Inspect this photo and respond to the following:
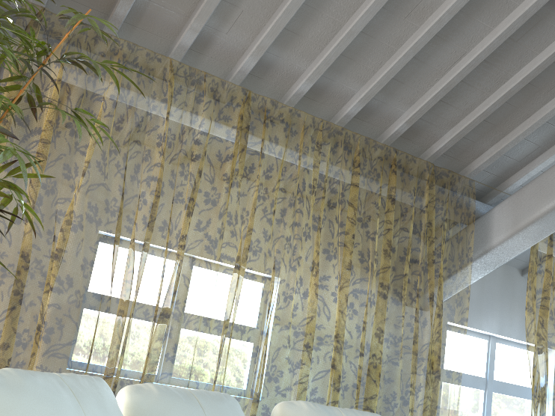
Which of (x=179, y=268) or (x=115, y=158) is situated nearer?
(x=115, y=158)

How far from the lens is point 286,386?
8.77 meters

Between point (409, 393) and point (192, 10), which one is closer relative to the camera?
point (192, 10)

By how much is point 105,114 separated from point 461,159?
19.7 ft

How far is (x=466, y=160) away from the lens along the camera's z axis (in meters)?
5.23

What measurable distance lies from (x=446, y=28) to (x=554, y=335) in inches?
333

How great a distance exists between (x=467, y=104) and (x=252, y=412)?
344 inches

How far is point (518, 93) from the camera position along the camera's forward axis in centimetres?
468

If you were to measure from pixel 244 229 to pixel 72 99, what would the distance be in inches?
125

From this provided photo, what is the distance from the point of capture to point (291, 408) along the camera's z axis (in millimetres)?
1981

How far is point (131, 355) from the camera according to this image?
8972 millimetres

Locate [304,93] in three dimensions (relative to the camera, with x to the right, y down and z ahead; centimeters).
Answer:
(17, -76, 439)

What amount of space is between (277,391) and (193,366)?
1267 millimetres

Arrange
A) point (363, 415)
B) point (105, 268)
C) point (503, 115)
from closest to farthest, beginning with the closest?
1. point (363, 415)
2. point (503, 115)
3. point (105, 268)

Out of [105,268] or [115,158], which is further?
[115,158]

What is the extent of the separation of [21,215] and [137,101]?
231 cm

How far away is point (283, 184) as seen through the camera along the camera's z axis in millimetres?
9736

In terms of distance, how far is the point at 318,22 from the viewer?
4.01 metres

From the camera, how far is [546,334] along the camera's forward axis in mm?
15079

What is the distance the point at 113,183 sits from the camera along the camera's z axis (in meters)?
9.53

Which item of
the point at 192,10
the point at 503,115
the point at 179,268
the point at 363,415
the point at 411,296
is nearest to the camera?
the point at 363,415

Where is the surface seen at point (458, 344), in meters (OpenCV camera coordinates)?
(2.71, 2.05, 10.21)

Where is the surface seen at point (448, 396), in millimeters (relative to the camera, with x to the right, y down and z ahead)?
(2514, 2773, 10019)
